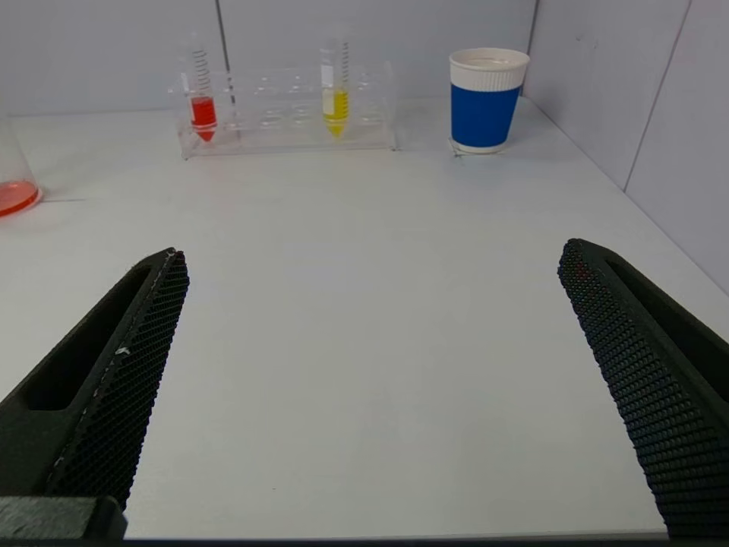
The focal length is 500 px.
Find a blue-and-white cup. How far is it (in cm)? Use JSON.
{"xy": [488, 69], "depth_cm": 46.3}
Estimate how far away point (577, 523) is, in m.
0.213
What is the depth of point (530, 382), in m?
0.277
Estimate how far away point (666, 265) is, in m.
0.360
